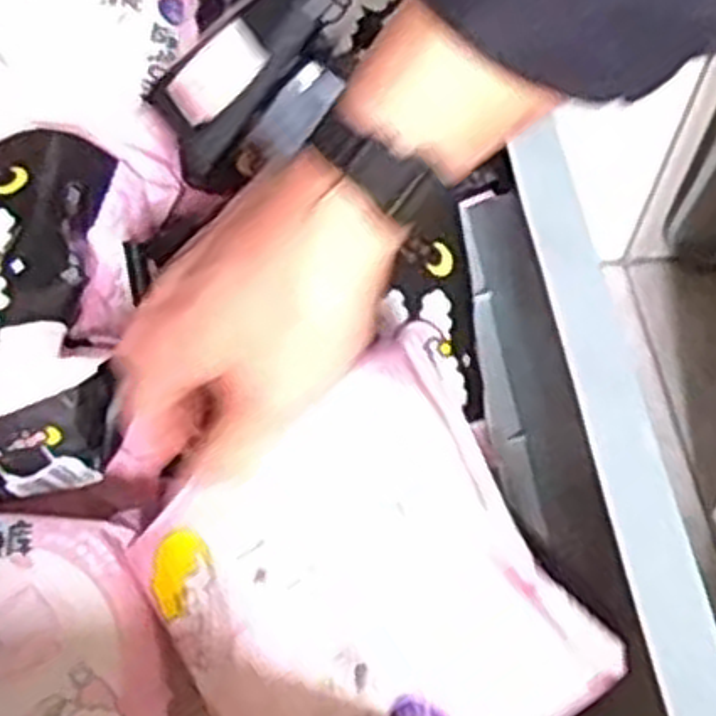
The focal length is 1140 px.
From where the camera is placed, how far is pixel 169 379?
1.324 ft

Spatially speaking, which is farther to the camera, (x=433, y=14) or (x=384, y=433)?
(x=384, y=433)

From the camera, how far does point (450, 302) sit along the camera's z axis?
581 millimetres

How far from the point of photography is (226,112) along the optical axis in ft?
1.15

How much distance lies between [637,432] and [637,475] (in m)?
0.02

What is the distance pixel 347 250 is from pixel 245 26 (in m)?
0.07

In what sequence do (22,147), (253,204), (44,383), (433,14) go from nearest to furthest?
(433,14)
(253,204)
(44,383)
(22,147)

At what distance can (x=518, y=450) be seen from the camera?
607 millimetres

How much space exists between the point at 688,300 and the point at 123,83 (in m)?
0.59

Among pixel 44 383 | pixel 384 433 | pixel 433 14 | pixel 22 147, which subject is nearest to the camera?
pixel 433 14

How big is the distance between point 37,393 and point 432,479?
0.18 meters

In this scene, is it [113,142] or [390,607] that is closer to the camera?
[390,607]

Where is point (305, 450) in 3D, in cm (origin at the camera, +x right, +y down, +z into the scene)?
(-2.0, 3.5, 43.4)

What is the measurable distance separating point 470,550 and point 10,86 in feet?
1.09

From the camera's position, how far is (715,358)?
3.174 ft

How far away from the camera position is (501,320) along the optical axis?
59.3cm

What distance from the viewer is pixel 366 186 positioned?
35.1 centimetres

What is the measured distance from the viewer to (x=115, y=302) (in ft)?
1.87

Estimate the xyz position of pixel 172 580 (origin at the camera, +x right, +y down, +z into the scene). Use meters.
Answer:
(-0.079, 0.095, 0.493)

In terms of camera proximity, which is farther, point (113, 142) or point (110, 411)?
point (113, 142)

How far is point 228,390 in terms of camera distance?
0.40 m

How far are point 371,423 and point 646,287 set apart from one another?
650 millimetres

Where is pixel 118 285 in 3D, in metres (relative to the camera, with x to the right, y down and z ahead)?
(-0.118, -0.036, 0.574)
